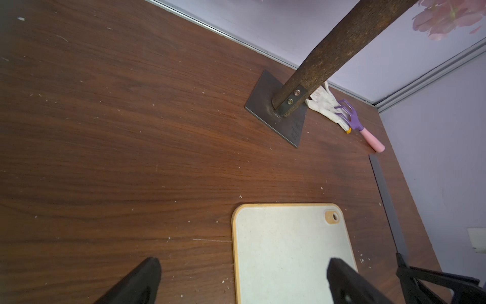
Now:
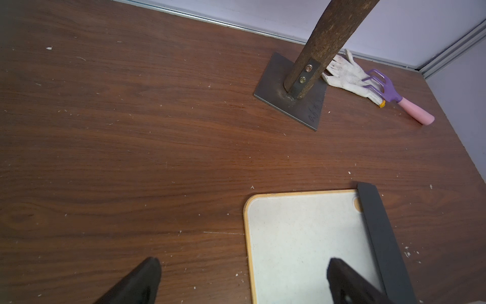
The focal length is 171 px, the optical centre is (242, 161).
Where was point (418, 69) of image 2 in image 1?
[374, 104]
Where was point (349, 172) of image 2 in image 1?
[322, 188]
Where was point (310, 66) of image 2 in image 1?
[298, 91]
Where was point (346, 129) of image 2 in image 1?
[320, 148]
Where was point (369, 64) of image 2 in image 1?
[340, 94]
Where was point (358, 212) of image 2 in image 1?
[327, 224]
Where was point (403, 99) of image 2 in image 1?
[364, 129]
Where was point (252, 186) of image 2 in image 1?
[240, 195]
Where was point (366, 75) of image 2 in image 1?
[338, 104]
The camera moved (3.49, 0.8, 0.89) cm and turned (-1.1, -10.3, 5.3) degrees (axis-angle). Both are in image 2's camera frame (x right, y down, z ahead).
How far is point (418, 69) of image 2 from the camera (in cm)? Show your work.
Match in image 1: (374, 104)
Lens distortion: small, but non-square pixels can throw off triangulation
Depth by eye ≈ 56.9 cm
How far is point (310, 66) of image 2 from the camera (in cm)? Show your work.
Match in image 1: (298, 91)
Lens distortion: small, but non-square pixels can throw off triangulation
Depth by eye ≈ 27.8 cm
